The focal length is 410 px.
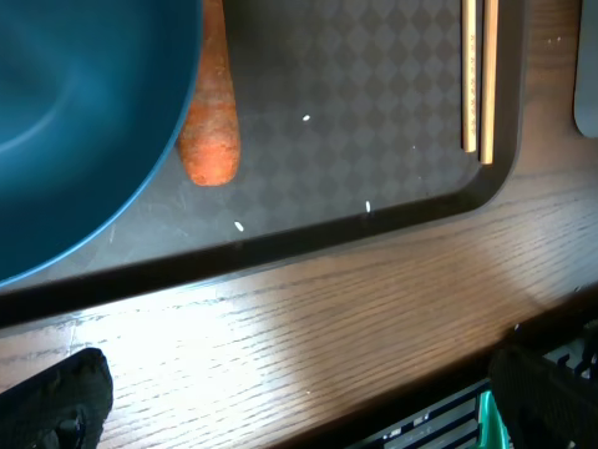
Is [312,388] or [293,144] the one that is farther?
[312,388]

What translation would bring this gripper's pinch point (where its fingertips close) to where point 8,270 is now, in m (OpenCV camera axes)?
(-0.101, -0.018, 0.046)

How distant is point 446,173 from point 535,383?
211mm

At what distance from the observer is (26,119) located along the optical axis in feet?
0.55

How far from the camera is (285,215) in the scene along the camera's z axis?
0.23m

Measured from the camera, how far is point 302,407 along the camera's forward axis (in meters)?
0.27

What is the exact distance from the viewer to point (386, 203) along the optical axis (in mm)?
257

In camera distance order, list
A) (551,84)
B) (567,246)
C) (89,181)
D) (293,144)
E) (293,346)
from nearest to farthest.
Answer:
(89,181) → (293,144) → (293,346) → (551,84) → (567,246)

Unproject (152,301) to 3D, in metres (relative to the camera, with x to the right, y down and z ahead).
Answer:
(-0.078, 0.041, 0.215)

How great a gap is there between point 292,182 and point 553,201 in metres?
0.24

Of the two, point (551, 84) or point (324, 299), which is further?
point (551, 84)

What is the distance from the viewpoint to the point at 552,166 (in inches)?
12.59

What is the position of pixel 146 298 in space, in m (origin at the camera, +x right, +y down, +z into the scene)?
(-0.076, 0.037, 0.201)

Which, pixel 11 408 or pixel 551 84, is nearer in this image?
pixel 11 408

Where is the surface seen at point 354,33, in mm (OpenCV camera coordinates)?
(30, -105, 222)

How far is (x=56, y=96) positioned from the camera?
171mm

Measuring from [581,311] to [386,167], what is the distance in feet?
0.92

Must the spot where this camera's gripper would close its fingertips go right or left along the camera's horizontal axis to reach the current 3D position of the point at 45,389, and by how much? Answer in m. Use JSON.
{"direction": "left", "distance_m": 0.046}

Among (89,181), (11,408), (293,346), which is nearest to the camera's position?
(11,408)

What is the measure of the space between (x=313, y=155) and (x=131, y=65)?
0.10 meters

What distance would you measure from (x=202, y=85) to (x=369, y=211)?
0.420 ft

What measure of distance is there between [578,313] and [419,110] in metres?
0.28

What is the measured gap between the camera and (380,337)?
0.940 ft

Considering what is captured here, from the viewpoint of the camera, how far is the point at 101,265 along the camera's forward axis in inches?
7.71

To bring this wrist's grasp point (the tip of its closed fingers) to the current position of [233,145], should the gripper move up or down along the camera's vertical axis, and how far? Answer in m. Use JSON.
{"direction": "up", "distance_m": 0.069}

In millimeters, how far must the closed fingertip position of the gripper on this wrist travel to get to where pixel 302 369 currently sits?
181

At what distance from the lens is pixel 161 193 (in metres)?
0.20
